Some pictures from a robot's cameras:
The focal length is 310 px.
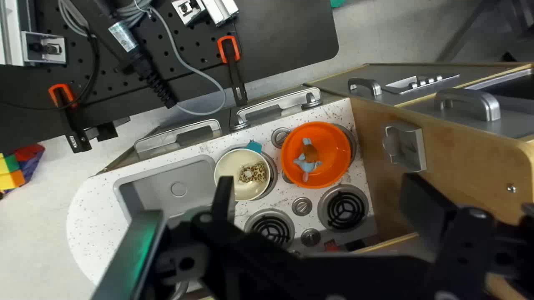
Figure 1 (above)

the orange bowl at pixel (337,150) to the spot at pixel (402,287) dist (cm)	62.0
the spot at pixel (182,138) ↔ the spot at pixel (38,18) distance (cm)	40.6
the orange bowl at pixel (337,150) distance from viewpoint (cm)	68.9
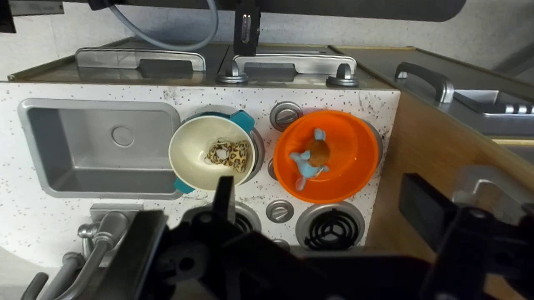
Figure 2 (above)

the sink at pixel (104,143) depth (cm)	54.4
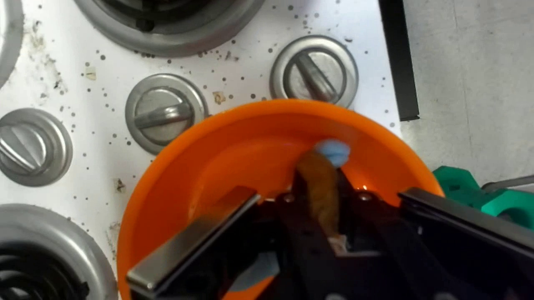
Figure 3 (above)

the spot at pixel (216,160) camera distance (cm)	18.4
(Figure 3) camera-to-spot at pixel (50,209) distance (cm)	21.9
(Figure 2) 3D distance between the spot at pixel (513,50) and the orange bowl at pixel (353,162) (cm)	90.4
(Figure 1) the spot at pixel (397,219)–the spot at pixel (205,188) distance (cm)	45.9
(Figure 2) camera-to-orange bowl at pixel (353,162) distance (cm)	47.3
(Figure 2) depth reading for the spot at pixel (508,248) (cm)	11.1
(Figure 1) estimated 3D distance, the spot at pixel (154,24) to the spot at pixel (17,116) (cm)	35.3
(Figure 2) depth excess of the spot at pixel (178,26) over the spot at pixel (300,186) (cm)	48.9
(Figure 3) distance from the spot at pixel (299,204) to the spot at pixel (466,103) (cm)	82.7
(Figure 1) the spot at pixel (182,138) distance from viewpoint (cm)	85.9
